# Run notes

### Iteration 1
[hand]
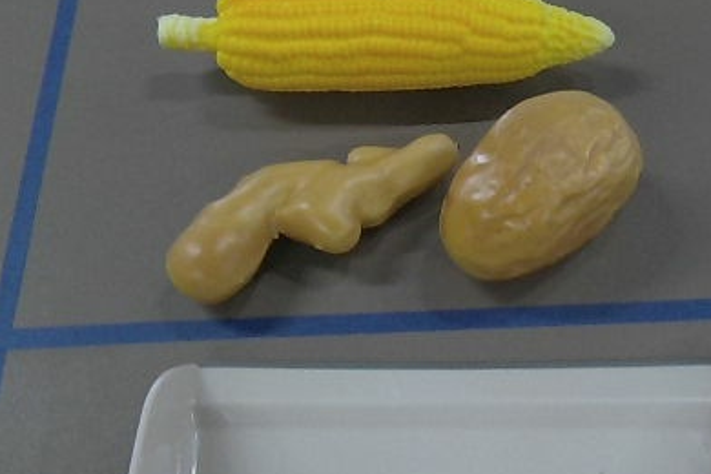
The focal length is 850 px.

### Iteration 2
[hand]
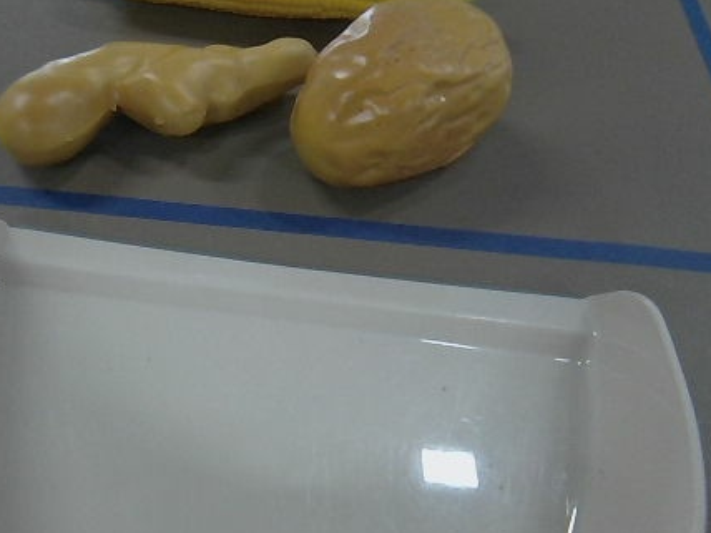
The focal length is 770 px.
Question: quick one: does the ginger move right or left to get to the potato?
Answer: right

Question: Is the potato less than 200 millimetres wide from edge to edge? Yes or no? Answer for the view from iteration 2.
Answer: Yes

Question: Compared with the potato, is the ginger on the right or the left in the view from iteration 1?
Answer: left

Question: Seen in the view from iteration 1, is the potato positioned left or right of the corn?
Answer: right

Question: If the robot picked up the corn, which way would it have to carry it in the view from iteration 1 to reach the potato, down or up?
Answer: down

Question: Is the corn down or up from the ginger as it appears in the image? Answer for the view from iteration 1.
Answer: up

